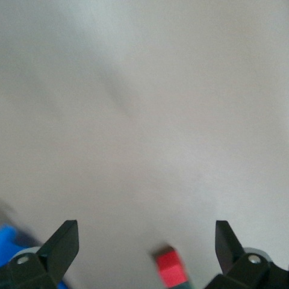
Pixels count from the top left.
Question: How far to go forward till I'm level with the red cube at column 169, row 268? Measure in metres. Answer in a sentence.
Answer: Along the gripper's pointing direction, the red cube at column 169, row 268 lies ahead of the fingertips by 0.181 m.

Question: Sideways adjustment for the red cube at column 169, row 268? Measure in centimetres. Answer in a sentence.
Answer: The side offset from the fingertips to the red cube at column 169, row 268 works out to 2.1 cm to the right.

